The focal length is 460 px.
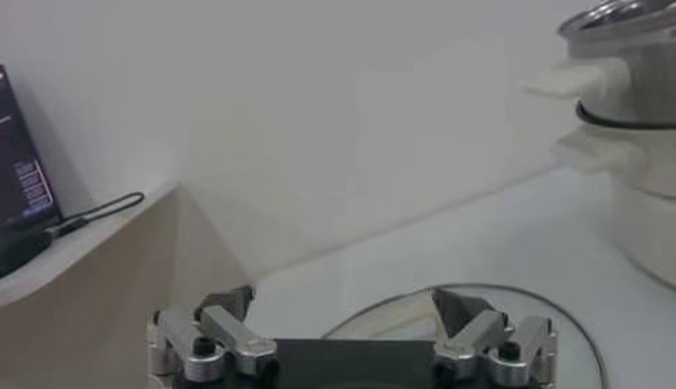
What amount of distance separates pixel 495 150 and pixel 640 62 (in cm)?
38.6

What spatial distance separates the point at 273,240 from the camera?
75.4cm

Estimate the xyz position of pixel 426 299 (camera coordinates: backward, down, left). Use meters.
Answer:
(-0.498, 0.111, -0.093)

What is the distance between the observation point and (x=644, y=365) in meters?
0.328

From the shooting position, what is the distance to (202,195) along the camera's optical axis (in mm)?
741

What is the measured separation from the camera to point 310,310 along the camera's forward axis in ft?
1.923

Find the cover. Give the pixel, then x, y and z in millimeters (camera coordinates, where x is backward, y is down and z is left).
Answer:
[576,379], at (-340, 133, -172)

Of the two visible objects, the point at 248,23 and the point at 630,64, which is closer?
the point at 630,64

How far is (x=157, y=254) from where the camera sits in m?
0.778

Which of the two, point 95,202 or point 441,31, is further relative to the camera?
point 95,202

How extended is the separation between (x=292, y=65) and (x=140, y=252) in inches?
16.09

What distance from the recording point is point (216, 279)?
0.784 metres

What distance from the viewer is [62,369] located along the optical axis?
0.857 meters

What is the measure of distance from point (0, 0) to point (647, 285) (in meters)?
0.902

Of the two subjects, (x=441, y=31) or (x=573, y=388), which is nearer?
(x=573, y=388)

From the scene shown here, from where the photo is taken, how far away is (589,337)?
36.7 centimetres

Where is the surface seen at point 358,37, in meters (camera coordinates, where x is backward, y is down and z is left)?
(-0.650, -0.222, -0.028)

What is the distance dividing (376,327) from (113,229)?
1.064 feet
